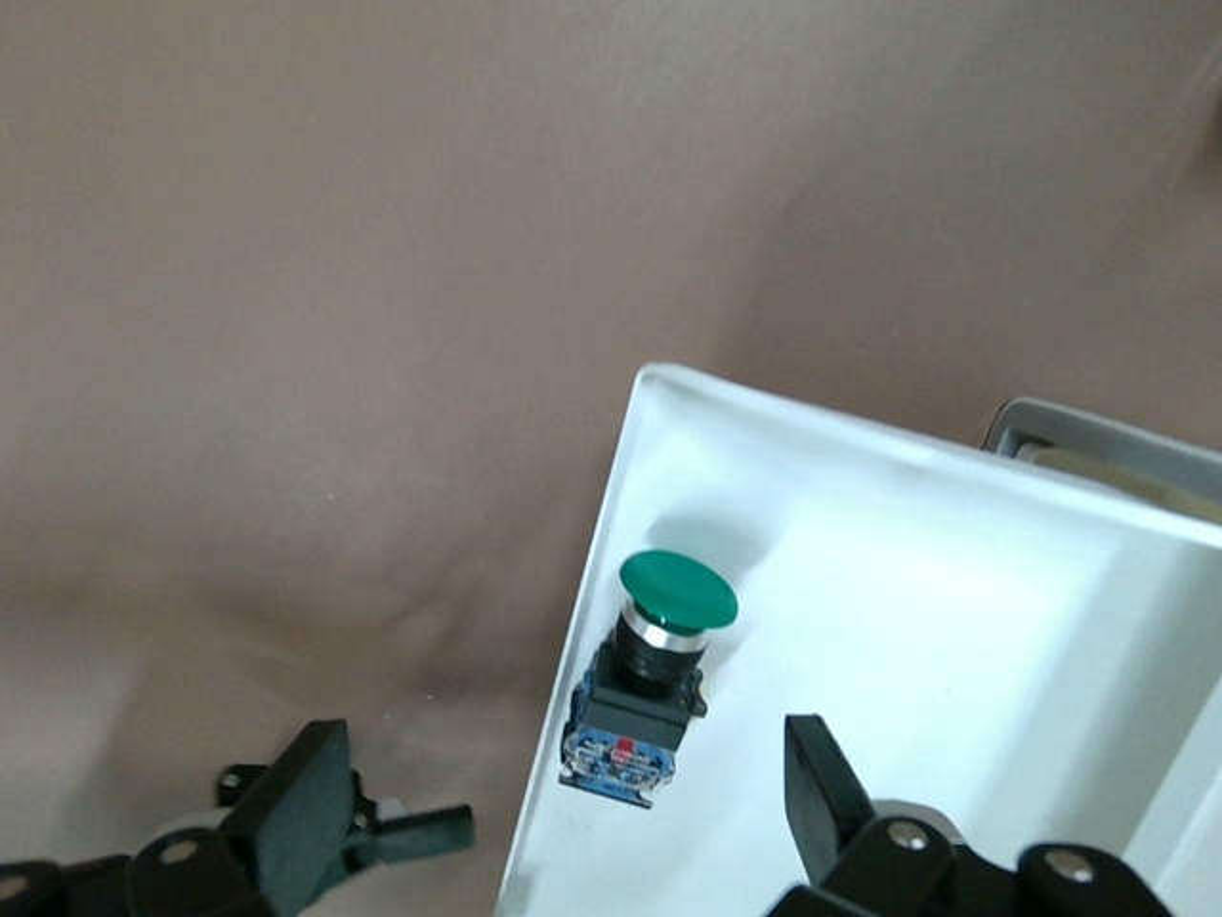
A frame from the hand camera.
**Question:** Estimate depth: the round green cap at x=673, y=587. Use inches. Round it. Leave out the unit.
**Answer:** 9

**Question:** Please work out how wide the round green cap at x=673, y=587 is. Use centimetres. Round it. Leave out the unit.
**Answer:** 4

